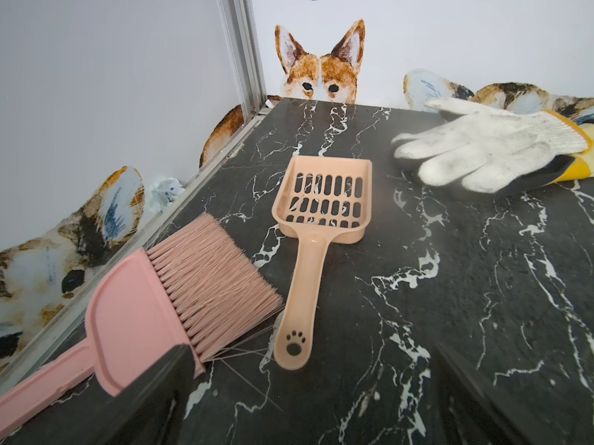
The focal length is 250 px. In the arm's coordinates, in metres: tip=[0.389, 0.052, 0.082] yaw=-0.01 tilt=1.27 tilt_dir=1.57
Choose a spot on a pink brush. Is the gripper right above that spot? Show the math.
Pink brush: pixel (180, 293)
Going straight down, the gripper lands at: (320, 403)
Gap right in the picture ≈ -0.105 m
Gap up in the picture ≈ 0.065 m
Picture right, in the arm's axes = (cos(yaw), sin(yaw)) = (cos(-0.01), sin(-0.01)) = (1.000, -0.010)
Picture up, in the arm's axes = (-sin(yaw), cos(yaw)) = (0.010, 1.000)
Move = gap right × picture right + gap up × picture up = -0.105 × (1.000, -0.010) + 0.065 × (0.010, 1.000) = (-0.104, 0.066) m
New position = tip + move = (0.389, 0.052) + (-0.104, 0.066) = (0.285, 0.118) m
Distance to move = √((-0.104)² + 0.066²) = 0.123 m
Lined up (within 0.02 m)? 0.123 ≥ 0.02, so no
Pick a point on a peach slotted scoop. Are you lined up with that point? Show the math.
Peach slotted scoop: pixel (312, 247)
Going straight down, the gripper lands at: (320, 403)
Gap right in the picture ≈ -0.005 m
Gap up in the picture ≈ 0.090 m
Picture right, in the arm's axes = (cos(yaw), sin(yaw)) = (cos(-0.01), sin(-0.01)) = (1.000, -0.010)
Picture up, in the arm's axes = (-sin(yaw), cos(yaw)) = (0.010, 1.000)
Move = gap right × picture right + gap up × picture up = -0.005 × (1.000, -0.010) + 0.090 × (0.010, 1.000) = (-0.004, 0.090) m
New position = tip + move = (0.389, 0.052) + (-0.004, 0.090) = (0.385, 0.142) m
Distance to move = √((-0.004)² + 0.090²) = 0.090 m
Lined up (within 0.02 m)? 0.090 ≥ 0.02, so no
